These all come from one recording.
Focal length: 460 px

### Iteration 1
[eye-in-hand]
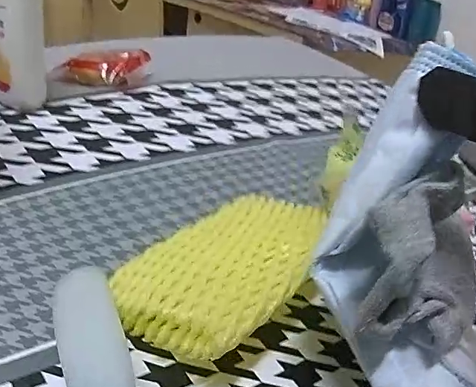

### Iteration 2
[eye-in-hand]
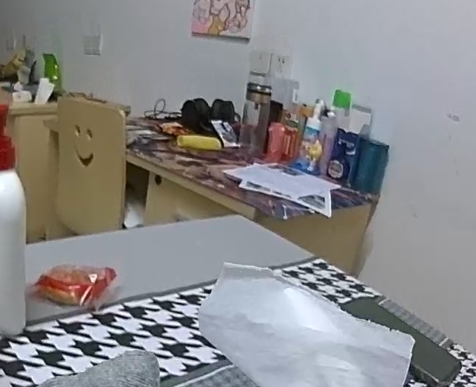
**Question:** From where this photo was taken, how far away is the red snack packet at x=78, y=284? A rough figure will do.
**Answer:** Roughly 42 centimetres

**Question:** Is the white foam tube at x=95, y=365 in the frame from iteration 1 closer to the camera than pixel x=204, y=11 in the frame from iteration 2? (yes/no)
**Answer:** Yes

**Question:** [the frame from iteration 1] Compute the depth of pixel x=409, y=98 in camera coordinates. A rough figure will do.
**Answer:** Roughly 14 centimetres

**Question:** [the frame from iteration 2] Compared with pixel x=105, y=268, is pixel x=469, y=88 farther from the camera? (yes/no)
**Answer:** Yes

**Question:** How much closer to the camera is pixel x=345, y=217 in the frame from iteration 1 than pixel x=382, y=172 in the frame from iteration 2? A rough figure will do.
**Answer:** 115 centimetres

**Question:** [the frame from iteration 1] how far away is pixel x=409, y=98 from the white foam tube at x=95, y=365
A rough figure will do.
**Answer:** Roughly 13 centimetres

